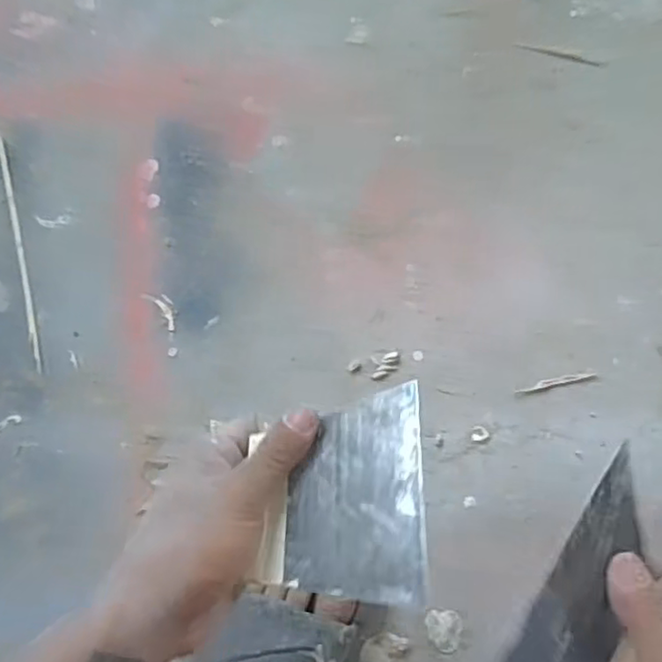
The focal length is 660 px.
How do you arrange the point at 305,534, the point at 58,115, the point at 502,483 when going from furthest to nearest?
the point at 58,115 → the point at 502,483 → the point at 305,534

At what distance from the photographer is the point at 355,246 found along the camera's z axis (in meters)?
0.572

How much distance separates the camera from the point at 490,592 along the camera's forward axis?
1.710ft

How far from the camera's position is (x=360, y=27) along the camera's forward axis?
1.982ft

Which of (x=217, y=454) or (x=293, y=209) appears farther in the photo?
(x=293, y=209)

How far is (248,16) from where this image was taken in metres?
0.614

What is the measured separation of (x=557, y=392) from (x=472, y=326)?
0.089 metres

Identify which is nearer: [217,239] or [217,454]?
[217,454]

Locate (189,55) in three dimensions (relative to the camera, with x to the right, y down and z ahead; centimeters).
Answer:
(-13.0, -25.3, 60.7)

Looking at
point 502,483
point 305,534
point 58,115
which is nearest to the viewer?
point 305,534

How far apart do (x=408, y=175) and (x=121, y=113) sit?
0.266 meters

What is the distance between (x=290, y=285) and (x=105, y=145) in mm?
212

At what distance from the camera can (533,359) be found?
54.8cm

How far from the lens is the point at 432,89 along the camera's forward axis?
58.5 cm

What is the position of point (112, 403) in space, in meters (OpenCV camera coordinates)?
(-0.185, 0.061, 0.553)

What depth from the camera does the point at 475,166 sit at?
57.3 cm

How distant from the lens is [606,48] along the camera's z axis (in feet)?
1.948

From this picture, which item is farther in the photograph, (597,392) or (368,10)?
(368,10)

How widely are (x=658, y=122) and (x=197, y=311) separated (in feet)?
1.442

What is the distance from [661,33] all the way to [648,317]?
0.864 ft

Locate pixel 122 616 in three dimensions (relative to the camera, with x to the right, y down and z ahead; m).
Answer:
(-0.093, 0.128, 0.292)

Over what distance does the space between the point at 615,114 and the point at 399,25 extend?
0.689ft

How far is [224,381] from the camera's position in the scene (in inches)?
22.08
